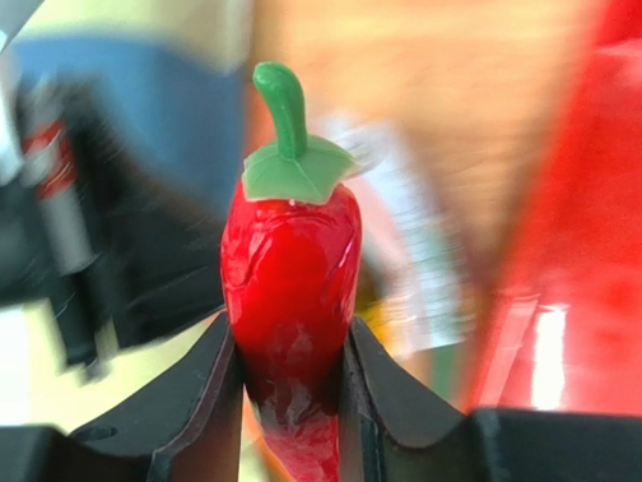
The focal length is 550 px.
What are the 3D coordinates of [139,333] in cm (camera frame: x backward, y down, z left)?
(-22.0, 3.8, 7.5)

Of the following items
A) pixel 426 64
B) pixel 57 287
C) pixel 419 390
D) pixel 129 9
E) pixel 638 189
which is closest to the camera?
pixel 419 390

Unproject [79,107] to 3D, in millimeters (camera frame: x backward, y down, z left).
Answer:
(-192, -47, 86)

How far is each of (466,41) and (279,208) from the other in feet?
1.304

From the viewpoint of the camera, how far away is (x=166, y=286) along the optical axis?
22.4 centimetres

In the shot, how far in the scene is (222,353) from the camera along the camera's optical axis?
11.2 cm

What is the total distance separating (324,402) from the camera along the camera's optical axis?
0.131 meters

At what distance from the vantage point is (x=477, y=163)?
1.454ft

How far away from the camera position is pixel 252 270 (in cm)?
10.7

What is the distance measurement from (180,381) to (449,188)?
38.0cm

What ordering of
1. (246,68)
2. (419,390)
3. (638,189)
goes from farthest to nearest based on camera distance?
(246,68) > (638,189) > (419,390)

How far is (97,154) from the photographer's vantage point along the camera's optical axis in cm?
19.6

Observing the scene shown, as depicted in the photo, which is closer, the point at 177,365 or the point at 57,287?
the point at 177,365

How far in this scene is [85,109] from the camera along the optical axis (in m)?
0.194

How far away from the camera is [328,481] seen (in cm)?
14.9

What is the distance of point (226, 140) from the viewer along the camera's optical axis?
44.9 cm

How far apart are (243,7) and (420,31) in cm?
16.1

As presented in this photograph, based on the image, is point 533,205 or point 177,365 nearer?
point 177,365

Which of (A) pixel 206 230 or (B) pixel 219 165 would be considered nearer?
(A) pixel 206 230

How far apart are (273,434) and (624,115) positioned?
39.2cm

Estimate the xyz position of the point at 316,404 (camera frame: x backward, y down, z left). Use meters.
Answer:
(-0.131, 0.039, 0.001)

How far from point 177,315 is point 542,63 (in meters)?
0.353

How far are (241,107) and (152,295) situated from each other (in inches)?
11.83
